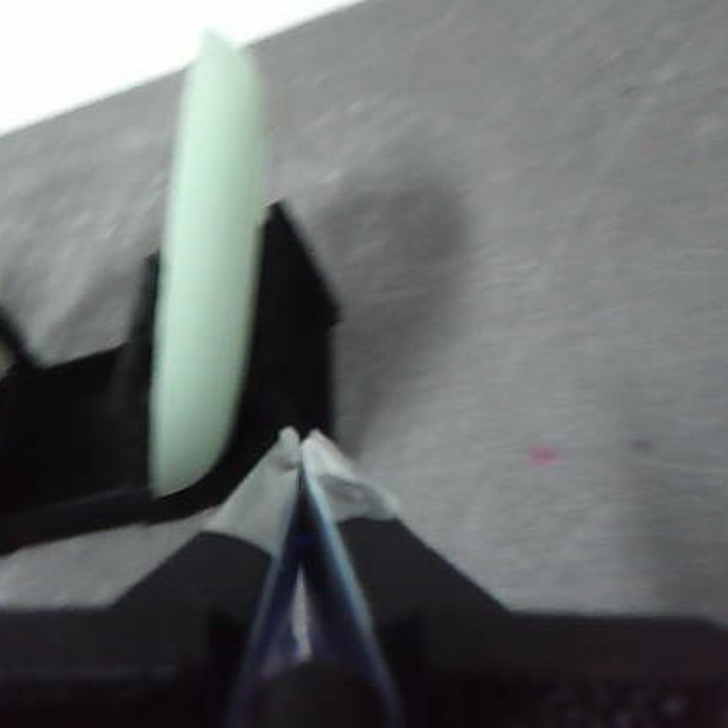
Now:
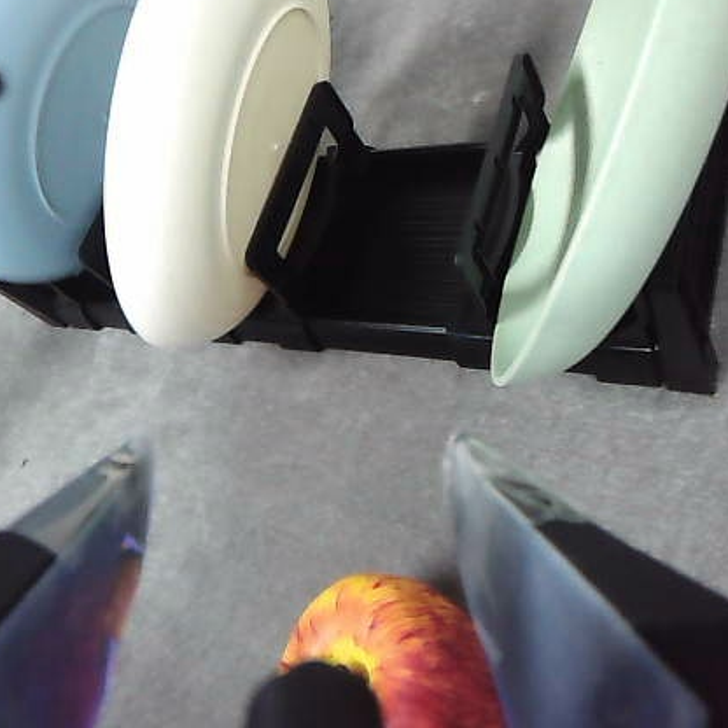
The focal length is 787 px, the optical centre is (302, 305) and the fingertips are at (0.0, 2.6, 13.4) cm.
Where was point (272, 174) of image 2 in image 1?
out of view
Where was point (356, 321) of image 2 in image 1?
[41, 507]
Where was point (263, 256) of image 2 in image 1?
out of view
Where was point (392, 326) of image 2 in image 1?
[77, 501]
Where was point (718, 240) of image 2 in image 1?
[327, 372]
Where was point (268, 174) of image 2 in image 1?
out of view
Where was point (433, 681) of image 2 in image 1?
out of view
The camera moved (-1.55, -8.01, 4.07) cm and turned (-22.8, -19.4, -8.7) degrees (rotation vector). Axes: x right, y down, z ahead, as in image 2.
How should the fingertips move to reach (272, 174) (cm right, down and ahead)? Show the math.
Match in image 1: out of view, so can't triangulate
Depth ≈ 35.9 cm
Right of the camera = (x - centre x) * depth / focal length = (272 - 302) * 35.9 / 787 = -1.4 cm
Down from the camera = (y - centre y) * depth / focal length = (174 - 305) * 35.9 / 787 = -6.0 cm
Offset = (right, down, depth) - fingertips = (-1.4, -6.0, 35.9) - (0.0, 2.6, 13.4) = (-1.4, -8.6, 22.5) cm
Between the fingers? no
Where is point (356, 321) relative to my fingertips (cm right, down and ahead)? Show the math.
Match in image 1: (41, 507)
Lens distortion: small
With the camera's turn undone = (41, 507) rotated by (22.8, 19.4, 8.7) degrees = (318, 165)
Parallax in y = 165 - 321 = -156 px
Pixels from centre = 165 - 305 = -140 px
Depth = (focal length * move down - pixels from centre * move ahead) / parallax = (787 * (-8.01) - (-140) * 4.07) / (-156) = (-6303.87 - (-569.8)) / (-156) = -5734.07 / (-156) = 36.8 cm
Right of the camera = (x - centre x) * depth / focal length = (356 - 302) * 36.8 / 787 = 2.5 cm
Down from the camera = (y - centre y) * depth / focal length = (321 - 305) * 36.8 / 787 = 0.7 cm
Offset = (right, down, depth) - fingertips = (2.5, 0.7, 36.8) - (0.0, 2.6, 13.4) = (2.5, -1.9, 23.4) cm
Between the fingers? no
